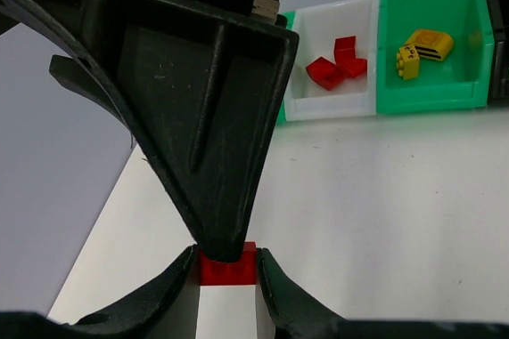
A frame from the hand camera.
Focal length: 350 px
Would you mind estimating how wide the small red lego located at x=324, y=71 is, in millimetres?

Approx. 36 millimetres.

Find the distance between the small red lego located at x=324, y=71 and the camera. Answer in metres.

Approx. 0.511 metres.

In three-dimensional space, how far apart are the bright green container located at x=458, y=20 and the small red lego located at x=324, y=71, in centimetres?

Approx. 19.4 centimetres.

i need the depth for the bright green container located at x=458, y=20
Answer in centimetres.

Approx. 48.1 centimetres.

